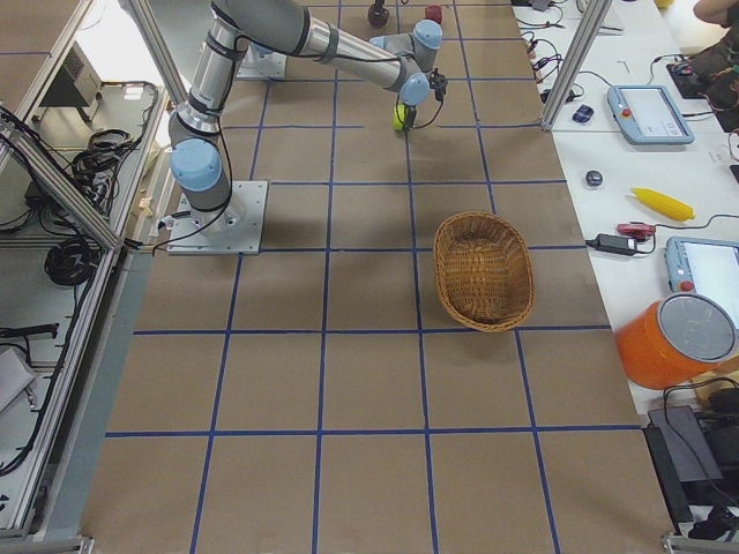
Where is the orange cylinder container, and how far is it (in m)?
(677, 338), 0.911 m
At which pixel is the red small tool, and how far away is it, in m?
(636, 230), 1.272 m
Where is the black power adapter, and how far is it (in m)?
(611, 242), 1.258 m
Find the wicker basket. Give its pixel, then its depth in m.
(484, 264), 1.133 m
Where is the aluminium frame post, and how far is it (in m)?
(592, 23), 1.099 m
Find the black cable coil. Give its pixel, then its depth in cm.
(72, 262), 195.0 cm
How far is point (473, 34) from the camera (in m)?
1.680
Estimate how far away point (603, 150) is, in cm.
146.0
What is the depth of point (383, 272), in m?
1.147
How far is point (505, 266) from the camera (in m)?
1.130
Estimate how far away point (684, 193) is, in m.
1.367
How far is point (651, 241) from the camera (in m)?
1.272
